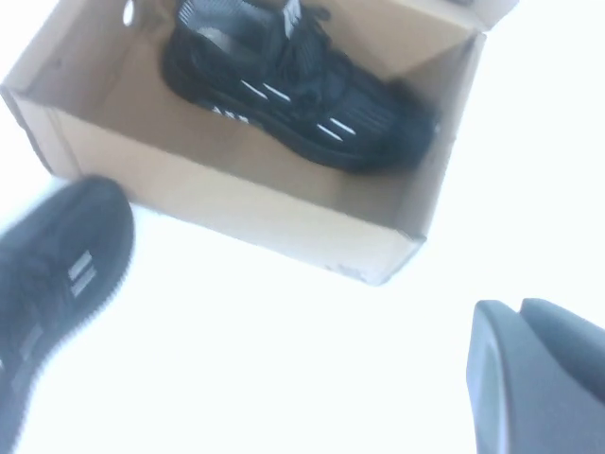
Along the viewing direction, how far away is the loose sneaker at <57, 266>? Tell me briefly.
The loose sneaker at <57, 266> sits about 42.6 centimeters away.
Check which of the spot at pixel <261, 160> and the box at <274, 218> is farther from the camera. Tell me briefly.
The farther one is the spot at pixel <261, 160>.
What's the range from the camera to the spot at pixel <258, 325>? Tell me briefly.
About 48.4 centimeters from the camera.
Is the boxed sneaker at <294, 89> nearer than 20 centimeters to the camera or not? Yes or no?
no
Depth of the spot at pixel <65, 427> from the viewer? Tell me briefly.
Depth: 44.2 centimeters.
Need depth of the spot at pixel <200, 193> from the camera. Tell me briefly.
44.8 centimeters or so.
